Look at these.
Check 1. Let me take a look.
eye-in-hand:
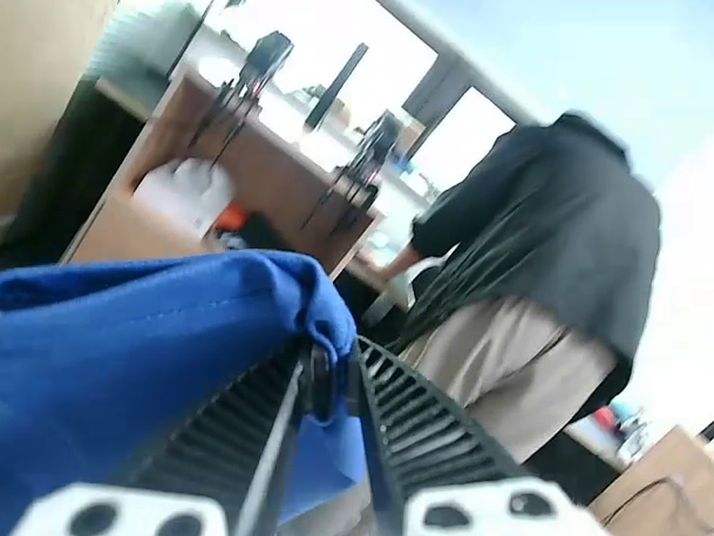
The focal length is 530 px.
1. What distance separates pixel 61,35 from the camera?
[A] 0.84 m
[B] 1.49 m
B
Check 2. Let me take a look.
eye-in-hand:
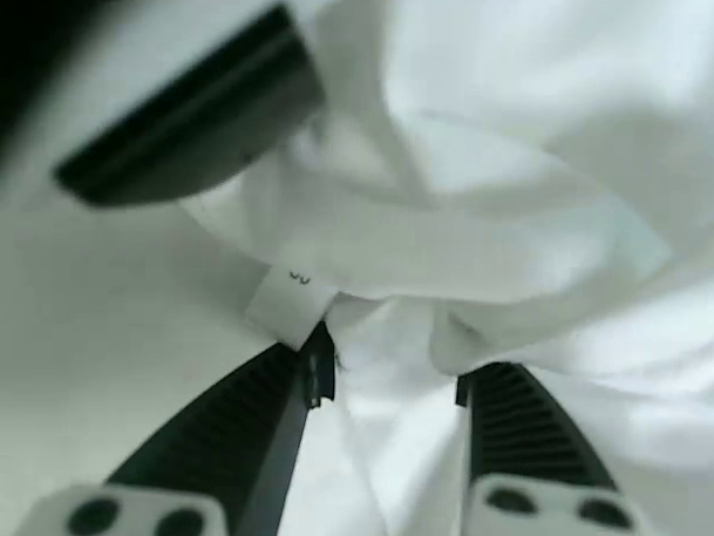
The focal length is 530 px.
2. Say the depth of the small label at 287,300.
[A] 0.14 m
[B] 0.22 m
A
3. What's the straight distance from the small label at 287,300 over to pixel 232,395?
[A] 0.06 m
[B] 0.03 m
B
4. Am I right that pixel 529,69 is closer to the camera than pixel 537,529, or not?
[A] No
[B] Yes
A
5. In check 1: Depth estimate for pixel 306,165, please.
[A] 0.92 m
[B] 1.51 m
B
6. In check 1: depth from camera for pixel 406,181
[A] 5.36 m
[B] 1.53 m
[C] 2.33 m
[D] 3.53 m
C
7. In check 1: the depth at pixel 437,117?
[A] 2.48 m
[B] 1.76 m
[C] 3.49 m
A
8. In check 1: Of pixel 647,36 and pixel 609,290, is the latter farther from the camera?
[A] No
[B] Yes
A
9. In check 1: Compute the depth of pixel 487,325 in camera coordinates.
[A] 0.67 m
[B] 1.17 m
B
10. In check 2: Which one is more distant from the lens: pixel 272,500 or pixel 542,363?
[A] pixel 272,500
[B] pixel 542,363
B
